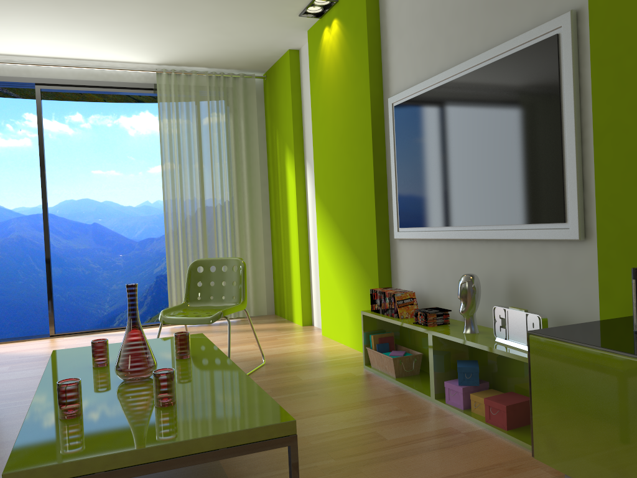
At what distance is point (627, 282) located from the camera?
199 centimetres

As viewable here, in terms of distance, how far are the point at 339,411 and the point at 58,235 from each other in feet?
31.8

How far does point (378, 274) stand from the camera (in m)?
3.78

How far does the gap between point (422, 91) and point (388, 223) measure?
935 mm

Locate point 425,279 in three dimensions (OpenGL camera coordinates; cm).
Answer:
(66, -25, -341)

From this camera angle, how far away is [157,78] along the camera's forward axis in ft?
18.2

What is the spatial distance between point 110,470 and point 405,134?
261cm

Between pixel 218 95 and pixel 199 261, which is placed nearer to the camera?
pixel 199 261

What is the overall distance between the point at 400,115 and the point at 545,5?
1231mm

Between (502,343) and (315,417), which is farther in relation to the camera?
(315,417)

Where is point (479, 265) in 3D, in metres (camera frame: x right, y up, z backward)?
(0.85, -0.14, -2.92)

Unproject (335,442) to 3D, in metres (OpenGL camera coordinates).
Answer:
(0.07, -0.89, -2.42)

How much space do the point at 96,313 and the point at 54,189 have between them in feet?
8.56

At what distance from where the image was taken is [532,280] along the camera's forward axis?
101 inches

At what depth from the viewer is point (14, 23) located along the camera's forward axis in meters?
4.29

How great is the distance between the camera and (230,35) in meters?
4.77

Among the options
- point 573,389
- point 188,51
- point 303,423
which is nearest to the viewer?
point 573,389

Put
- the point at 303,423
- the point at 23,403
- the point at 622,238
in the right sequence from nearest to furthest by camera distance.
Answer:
1. the point at 622,238
2. the point at 303,423
3. the point at 23,403

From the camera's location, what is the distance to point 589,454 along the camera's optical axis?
1.55 m

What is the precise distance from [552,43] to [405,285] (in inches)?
70.1

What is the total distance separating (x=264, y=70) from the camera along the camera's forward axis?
232 inches

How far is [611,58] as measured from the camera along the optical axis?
200 cm

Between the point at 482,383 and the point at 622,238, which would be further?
the point at 482,383
